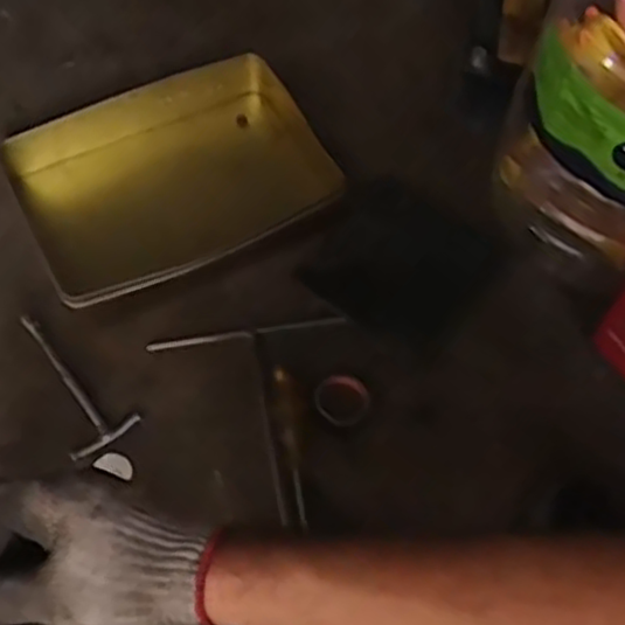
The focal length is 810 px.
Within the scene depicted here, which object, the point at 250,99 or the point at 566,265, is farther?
the point at 250,99

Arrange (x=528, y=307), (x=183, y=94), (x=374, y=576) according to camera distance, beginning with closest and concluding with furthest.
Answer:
(x=374, y=576)
(x=528, y=307)
(x=183, y=94)

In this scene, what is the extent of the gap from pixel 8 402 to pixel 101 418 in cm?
8.7

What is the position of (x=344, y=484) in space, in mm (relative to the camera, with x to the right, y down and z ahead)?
(29, 156, 730)

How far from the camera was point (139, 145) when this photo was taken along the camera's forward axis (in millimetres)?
919

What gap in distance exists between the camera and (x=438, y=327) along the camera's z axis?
0.772m

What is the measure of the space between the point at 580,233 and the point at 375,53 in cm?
34.3

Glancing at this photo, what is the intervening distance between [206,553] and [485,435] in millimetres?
413

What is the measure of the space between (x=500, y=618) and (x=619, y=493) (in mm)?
430

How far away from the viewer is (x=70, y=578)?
1.218 feet

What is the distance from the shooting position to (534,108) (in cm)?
72.0

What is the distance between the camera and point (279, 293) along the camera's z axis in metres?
0.801

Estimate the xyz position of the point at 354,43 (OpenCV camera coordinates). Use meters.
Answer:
(0.050, -0.319, 0.960)

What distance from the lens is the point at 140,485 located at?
0.721m

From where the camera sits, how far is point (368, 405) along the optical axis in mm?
758

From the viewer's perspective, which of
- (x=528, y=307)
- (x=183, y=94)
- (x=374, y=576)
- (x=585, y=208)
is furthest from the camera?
(x=183, y=94)

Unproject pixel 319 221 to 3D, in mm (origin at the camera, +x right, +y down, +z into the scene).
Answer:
(7, -90, 798)

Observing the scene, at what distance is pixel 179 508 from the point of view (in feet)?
2.348

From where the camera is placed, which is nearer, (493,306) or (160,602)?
(160,602)

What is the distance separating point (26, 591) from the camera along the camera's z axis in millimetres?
383

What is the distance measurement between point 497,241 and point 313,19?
0.357 meters

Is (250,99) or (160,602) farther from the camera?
(250,99)

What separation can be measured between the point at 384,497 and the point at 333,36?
0.556 m
